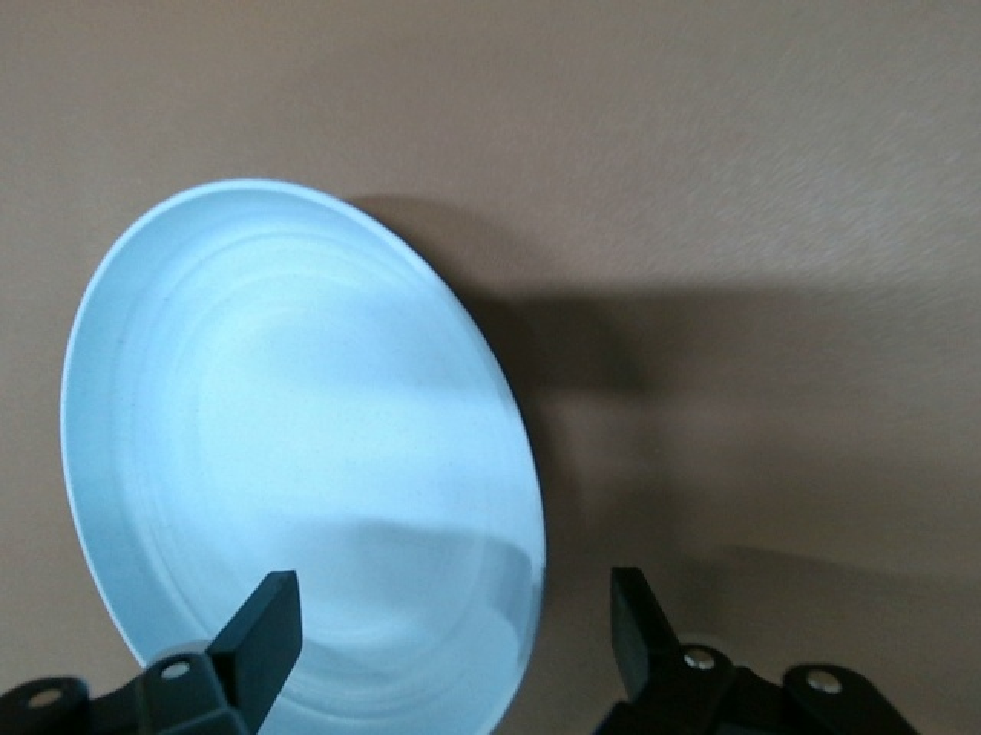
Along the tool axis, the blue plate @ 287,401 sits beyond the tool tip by 5.2 centimetres.
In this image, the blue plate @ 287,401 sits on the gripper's left.
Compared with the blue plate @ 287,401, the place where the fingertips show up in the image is lower.
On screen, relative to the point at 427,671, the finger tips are higher.
